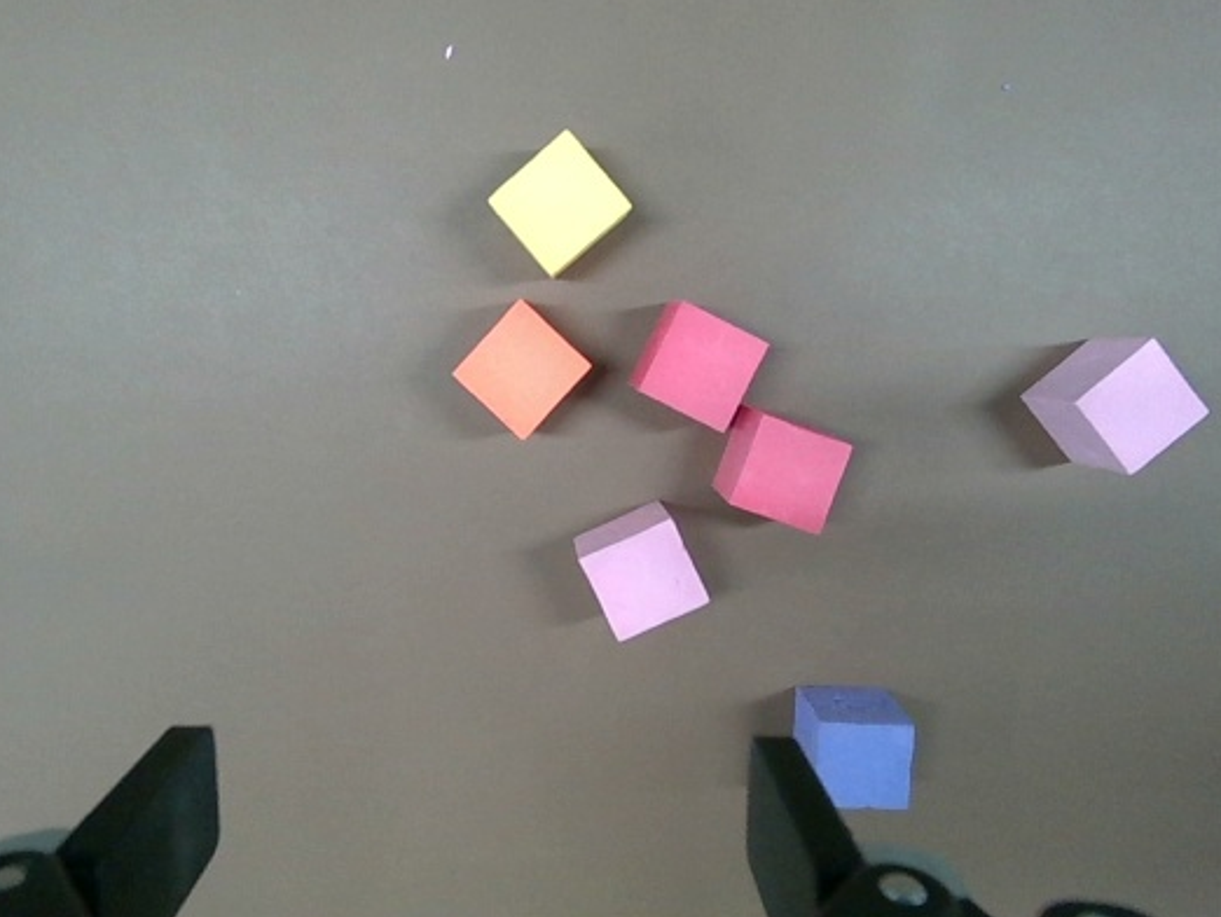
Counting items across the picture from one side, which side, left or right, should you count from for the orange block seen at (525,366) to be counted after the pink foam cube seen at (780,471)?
right
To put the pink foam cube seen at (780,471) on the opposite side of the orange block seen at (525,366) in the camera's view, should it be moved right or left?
left
